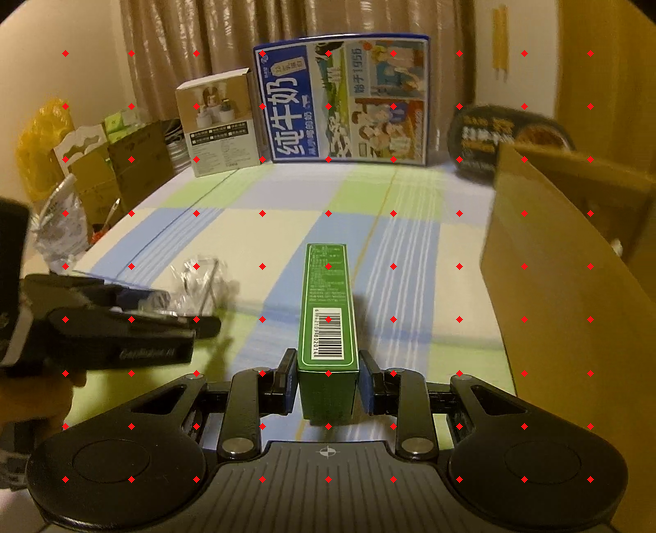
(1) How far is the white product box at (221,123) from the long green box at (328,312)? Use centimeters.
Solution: Straight line: 46.9 cm.
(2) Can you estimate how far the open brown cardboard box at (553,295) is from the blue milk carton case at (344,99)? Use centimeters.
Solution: Close to 41.5 cm.
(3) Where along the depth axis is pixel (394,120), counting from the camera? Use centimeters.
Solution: About 41.8 cm.
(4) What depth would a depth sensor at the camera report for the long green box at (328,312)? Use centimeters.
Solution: Around 13.6 cm.
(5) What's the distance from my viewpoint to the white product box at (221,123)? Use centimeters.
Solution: 45.8 cm.
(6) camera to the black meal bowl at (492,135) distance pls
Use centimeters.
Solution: Roughly 36.1 cm.
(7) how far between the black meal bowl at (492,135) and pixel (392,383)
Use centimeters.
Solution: Somewhere around 42.2 cm.
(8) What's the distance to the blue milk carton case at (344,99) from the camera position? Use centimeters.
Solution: Estimated at 41.2 cm.
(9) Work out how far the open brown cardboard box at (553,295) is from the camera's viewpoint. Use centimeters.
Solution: Somewhere near 13.1 cm.
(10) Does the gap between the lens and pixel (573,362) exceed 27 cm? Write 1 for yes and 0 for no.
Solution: 0
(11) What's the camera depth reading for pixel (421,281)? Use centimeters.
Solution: Its depth is about 26.6 cm.
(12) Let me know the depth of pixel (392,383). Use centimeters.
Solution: 9.7 cm, roughly.
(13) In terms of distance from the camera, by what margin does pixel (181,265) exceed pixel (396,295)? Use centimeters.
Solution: About 6.0 cm further away.
